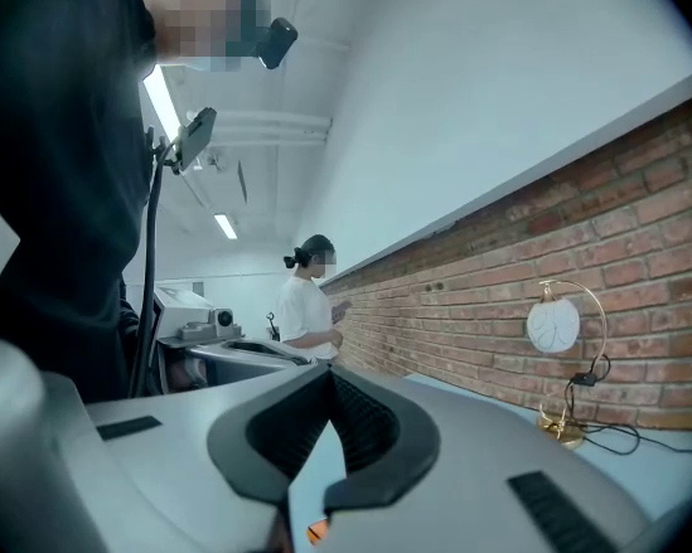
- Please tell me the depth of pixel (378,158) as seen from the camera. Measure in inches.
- 35.5 inches
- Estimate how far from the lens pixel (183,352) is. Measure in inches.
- 5.0 inches
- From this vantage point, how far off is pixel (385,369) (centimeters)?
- 126.5 centimeters
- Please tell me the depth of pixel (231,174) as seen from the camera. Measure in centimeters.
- 190.0 centimeters
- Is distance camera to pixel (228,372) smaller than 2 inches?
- no
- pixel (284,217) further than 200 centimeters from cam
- yes
